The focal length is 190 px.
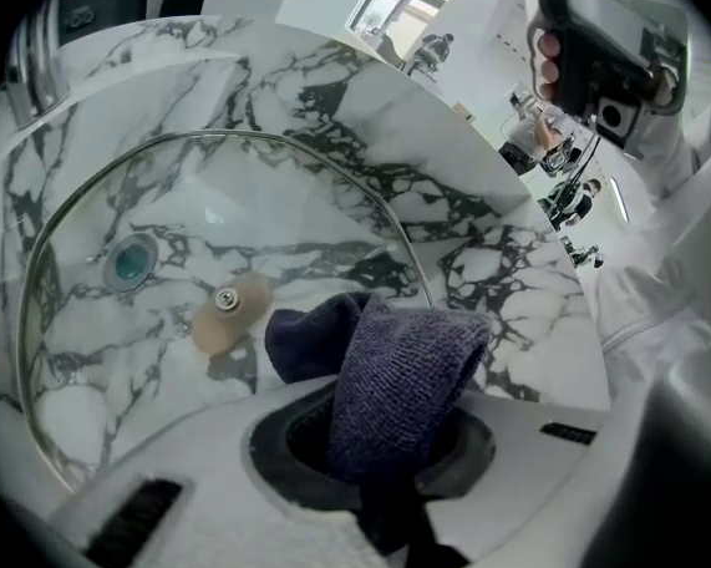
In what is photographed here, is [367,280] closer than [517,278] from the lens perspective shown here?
No

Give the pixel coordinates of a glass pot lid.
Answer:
(278, 212)

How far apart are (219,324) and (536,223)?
267 mm

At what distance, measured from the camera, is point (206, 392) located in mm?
109

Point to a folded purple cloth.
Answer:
(402, 383)

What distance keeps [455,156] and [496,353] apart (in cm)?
16.3

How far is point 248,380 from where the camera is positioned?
0.415 ft

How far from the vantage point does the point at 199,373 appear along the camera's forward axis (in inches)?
4.45

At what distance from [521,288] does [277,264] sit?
0.201 m

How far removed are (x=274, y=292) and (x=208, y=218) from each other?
10.6cm

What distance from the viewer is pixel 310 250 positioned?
194 mm

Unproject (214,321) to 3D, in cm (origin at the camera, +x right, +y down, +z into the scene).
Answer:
(-11.4, 3.1, 13.2)

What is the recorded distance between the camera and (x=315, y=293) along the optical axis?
0.586 feet

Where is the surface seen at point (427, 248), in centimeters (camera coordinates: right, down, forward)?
(9.1, -4.5, 22.4)

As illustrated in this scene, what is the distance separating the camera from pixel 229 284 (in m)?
0.148

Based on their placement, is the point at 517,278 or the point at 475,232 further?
the point at 475,232

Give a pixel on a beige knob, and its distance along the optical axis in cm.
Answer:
(224,313), 13.8 cm

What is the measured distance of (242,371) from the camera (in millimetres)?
127

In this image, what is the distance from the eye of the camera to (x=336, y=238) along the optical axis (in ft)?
0.704

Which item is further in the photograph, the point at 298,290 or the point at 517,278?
the point at 298,290
